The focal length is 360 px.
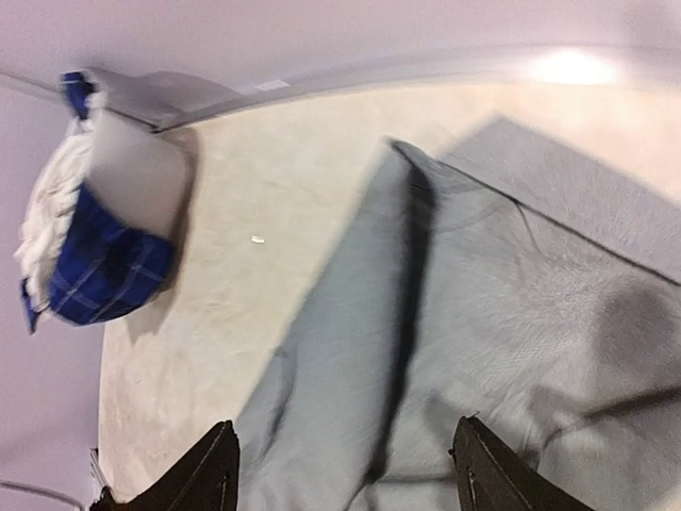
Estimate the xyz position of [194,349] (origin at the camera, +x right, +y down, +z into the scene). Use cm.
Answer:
(-16.2, 10.4, 36.5)

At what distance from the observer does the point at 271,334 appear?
0.293 metres

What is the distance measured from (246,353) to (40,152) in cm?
56.0

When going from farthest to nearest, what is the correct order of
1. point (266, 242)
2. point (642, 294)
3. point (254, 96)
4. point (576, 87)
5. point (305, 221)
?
point (254, 96)
point (266, 242)
point (305, 221)
point (576, 87)
point (642, 294)

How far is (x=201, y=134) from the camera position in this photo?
0.443 metres

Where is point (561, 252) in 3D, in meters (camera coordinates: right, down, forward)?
(0.117, -0.001, 0.171)

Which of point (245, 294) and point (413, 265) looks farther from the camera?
point (245, 294)

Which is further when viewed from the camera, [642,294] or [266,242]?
[266,242]

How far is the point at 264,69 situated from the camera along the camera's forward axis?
1.098ft

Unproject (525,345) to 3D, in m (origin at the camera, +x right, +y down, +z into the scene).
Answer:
(0.098, 0.049, 0.175)

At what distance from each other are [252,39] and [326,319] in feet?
0.824

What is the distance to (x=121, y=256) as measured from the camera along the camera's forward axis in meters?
0.338

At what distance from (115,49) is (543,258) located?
1.534 feet

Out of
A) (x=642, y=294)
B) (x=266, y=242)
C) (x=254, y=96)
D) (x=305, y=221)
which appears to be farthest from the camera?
(x=254, y=96)

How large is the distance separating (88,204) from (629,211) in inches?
17.15

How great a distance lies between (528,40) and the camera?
0.187 metres

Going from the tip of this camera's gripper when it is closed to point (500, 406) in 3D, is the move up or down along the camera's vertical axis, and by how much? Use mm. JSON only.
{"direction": "down", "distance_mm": 31}

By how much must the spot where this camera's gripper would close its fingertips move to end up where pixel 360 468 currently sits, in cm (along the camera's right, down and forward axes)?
(0.9, 7.5, 9.8)

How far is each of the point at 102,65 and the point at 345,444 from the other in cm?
51.3

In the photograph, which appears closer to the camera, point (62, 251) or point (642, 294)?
point (642, 294)

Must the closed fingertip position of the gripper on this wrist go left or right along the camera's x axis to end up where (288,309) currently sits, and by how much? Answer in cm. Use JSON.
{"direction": "left", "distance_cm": 4.4}

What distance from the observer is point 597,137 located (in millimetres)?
164

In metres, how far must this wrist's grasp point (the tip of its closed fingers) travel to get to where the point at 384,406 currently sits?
0.111

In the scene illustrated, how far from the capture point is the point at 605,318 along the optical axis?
0.493 feet

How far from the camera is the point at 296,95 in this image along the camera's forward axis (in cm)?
33.3

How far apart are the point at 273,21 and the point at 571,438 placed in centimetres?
34.4

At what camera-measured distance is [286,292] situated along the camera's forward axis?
0.291 m
